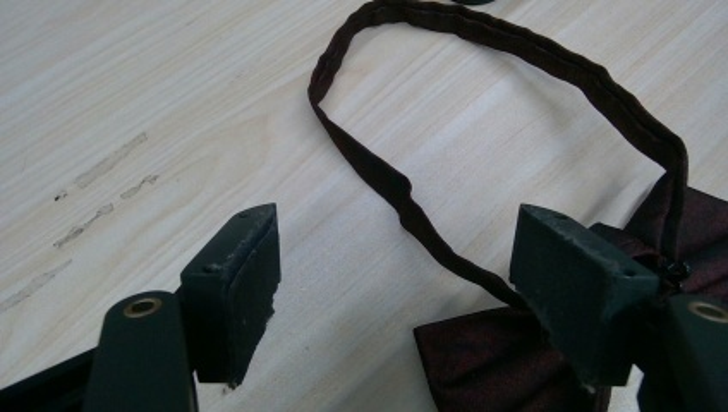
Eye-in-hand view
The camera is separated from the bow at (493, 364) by 12cm.
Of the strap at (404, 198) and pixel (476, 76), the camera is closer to the strap at (404, 198).
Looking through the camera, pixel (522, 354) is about 12cm away.
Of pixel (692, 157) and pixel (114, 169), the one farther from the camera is pixel (114, 169).
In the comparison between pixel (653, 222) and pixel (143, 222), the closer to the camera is pixel (653, 222).
